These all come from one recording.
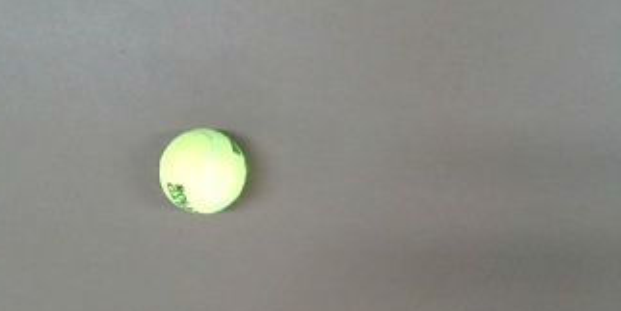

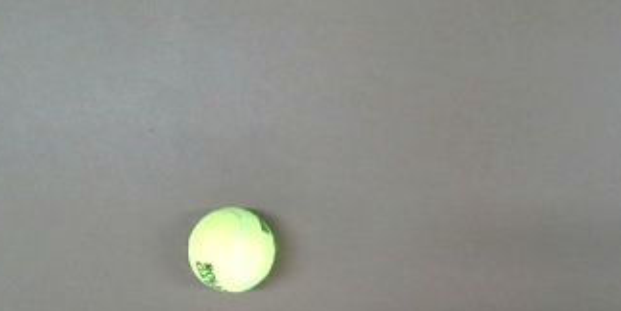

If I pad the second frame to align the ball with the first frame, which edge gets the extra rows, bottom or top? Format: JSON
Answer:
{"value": "bottom"}
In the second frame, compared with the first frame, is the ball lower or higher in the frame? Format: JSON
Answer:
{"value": "lower"}
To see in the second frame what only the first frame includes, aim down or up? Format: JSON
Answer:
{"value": "down"}
